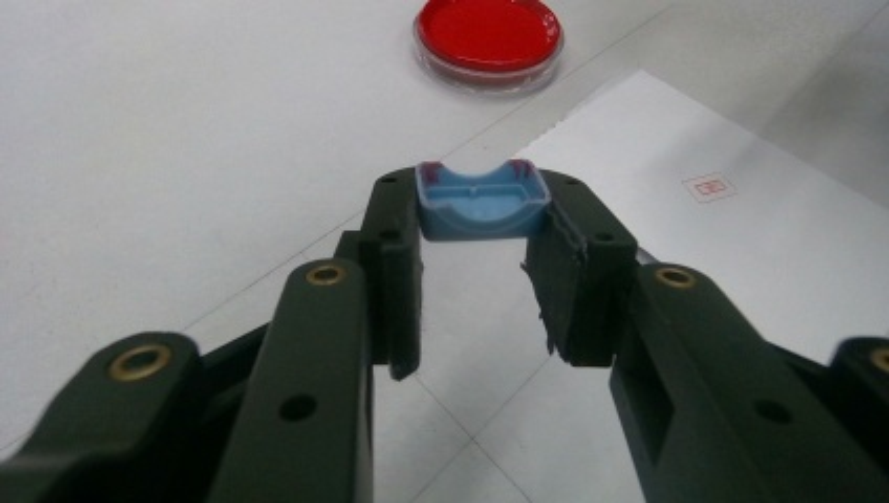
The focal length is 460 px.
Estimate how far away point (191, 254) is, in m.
0.171
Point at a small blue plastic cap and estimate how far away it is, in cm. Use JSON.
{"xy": [479, 200], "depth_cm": 8.3}
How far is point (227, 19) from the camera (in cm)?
25.7
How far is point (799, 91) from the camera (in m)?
0.244
